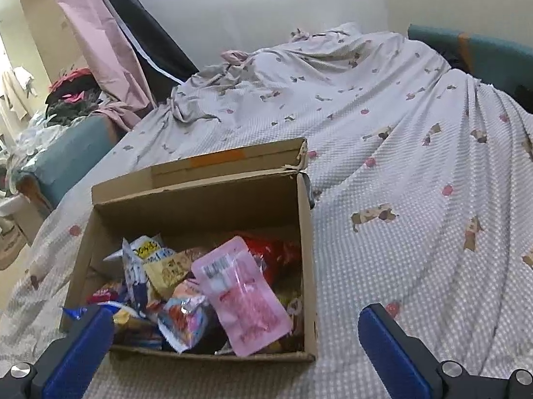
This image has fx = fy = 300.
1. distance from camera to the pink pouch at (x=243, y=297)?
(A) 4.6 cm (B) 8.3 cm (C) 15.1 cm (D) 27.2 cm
(D) 27.2 cm
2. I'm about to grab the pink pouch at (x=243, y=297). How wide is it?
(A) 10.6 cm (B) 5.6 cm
(B) 5.6 cm
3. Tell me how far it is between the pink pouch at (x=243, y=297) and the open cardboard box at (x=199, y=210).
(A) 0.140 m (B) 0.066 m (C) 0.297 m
(A) 0.140 m
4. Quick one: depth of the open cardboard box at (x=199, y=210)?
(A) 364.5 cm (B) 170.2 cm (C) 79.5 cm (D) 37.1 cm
(D) 37.1 cm
